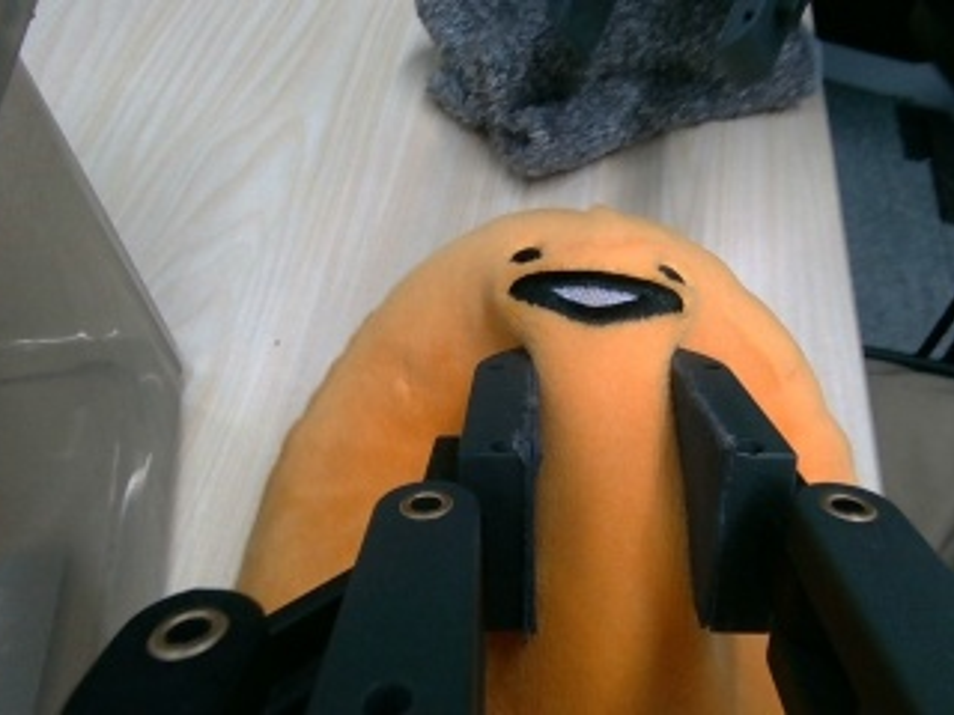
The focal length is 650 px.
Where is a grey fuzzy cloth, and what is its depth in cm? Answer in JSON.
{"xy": [558, 105], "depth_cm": 25.7}
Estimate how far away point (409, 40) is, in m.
0.315
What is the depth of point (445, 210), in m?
0.259
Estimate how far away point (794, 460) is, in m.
0.075
